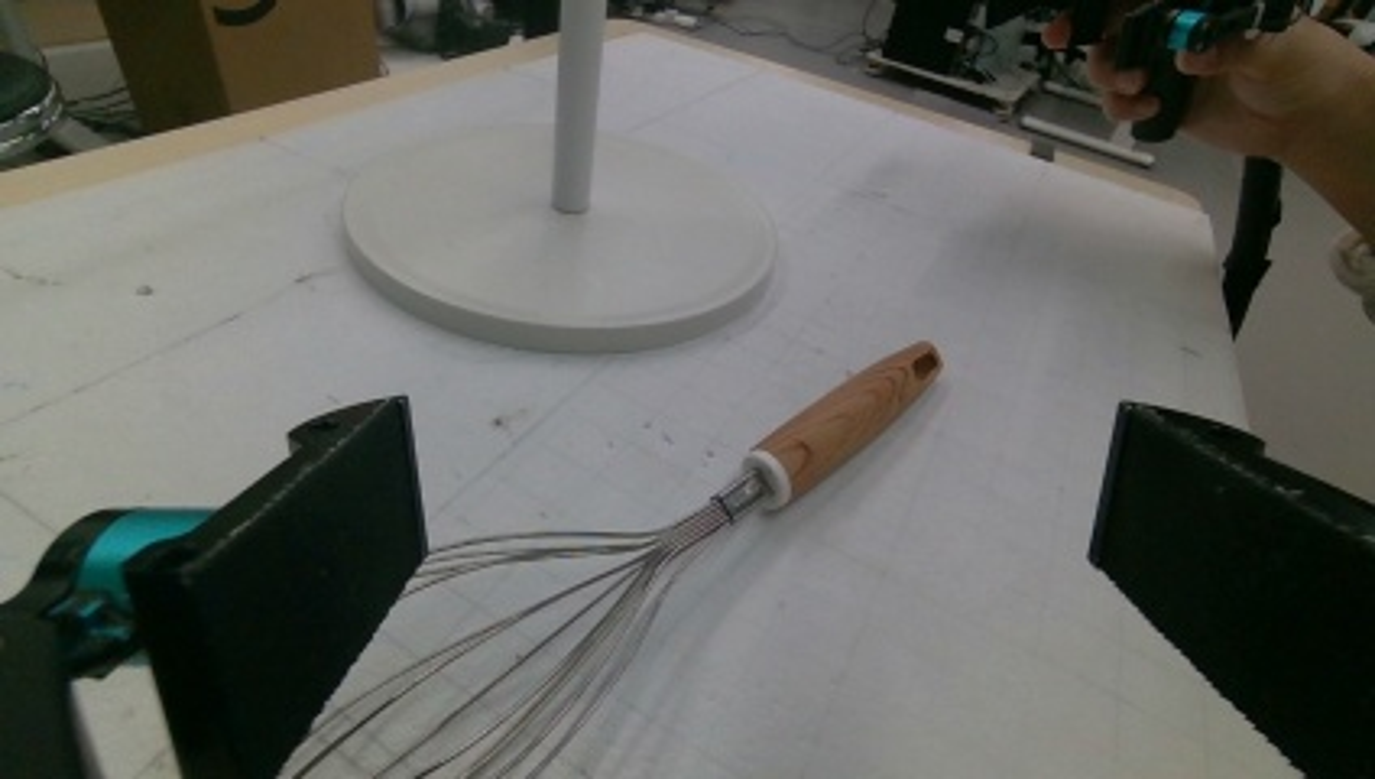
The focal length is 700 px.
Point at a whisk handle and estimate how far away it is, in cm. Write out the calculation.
Position in the image: (818, 439)
Edge pixels: (827, 395), (864, 444)
Apparent size = sqrt((864 - 827)**2 + (444 - 395)**2) = 61 px
True size ~ 2.1 cm
Distance = focal length * true size / apparent size = 700 * 2.1 / 61 = 24.1 cm
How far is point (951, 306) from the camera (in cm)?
35.7
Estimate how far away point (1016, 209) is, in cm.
47.3
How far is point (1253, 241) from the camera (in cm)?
44.8
